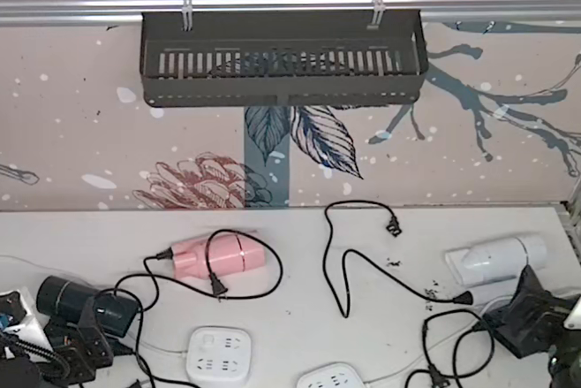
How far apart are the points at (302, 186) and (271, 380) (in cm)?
41.8
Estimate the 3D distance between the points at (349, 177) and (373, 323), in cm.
31.0
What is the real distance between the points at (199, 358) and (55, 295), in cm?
25.7
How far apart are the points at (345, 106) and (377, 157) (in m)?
0.134
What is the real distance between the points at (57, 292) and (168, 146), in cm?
34.1
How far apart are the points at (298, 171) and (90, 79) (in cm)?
40.9
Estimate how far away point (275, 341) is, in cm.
105.1
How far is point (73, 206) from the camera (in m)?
1.270
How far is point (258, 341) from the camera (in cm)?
104.2
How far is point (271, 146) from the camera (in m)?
1.174
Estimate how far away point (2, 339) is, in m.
0.659
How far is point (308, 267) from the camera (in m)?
1.140
